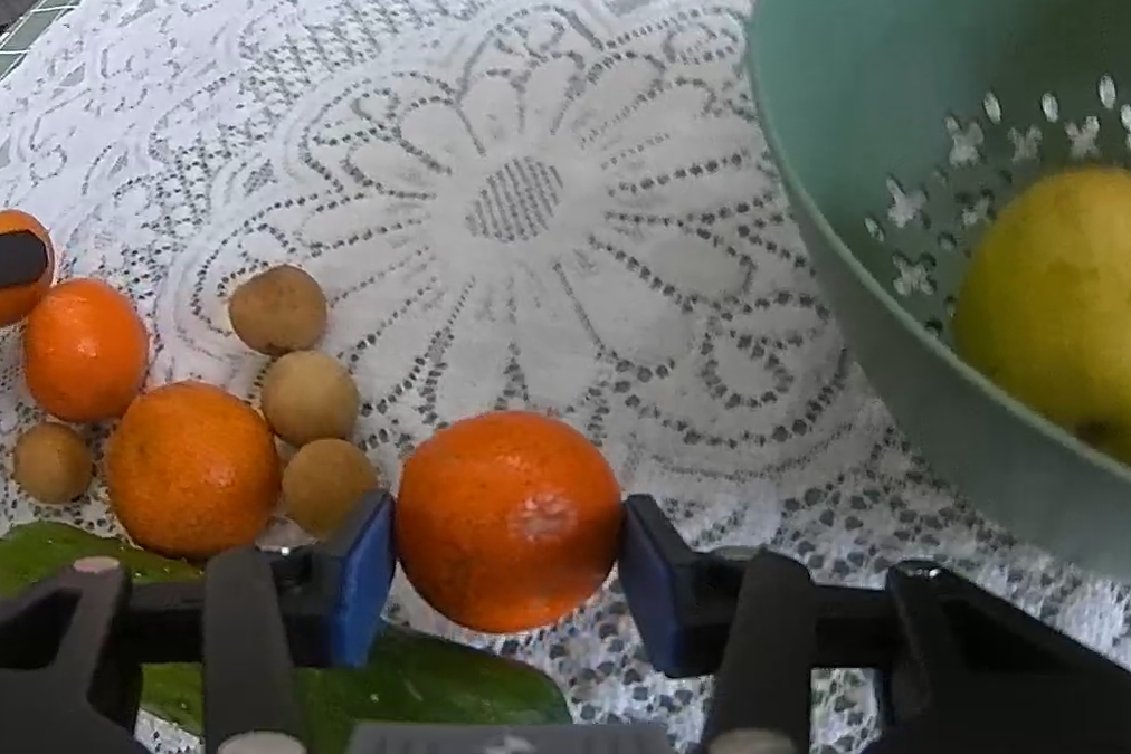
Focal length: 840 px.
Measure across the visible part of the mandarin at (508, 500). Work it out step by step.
Real size ≈ 3.5 cm
Opposite edges: (508, 411), (508, 633)
Size in the image = 633 - 411 = 222 px
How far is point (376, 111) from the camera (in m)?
0.314
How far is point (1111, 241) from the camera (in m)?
0.120
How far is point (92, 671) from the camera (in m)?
0.065
